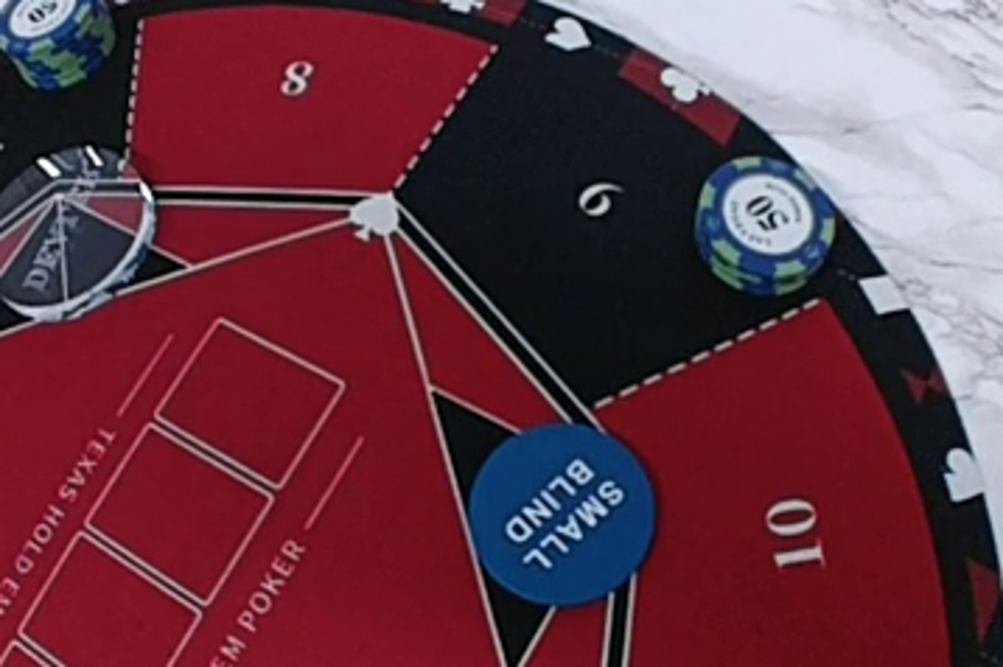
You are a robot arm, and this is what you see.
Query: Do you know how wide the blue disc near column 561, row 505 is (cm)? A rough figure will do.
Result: Around 5 cm.
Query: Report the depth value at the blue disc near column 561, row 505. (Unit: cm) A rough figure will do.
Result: Around 25 cm.
